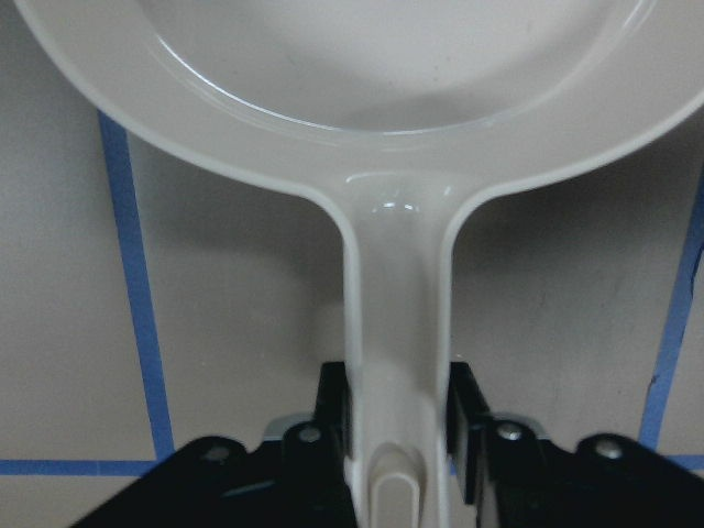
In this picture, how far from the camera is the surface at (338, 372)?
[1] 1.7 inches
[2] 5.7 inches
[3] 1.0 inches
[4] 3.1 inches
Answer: [2]
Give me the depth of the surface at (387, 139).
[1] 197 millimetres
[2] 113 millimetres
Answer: [1]
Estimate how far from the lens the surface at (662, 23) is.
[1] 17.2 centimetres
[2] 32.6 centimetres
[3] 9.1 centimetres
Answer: [1]
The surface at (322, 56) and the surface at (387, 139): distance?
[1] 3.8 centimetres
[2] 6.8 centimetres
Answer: [1]
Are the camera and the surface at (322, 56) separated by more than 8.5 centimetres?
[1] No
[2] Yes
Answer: [2]
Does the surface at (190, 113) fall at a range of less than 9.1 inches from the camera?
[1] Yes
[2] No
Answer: [1]
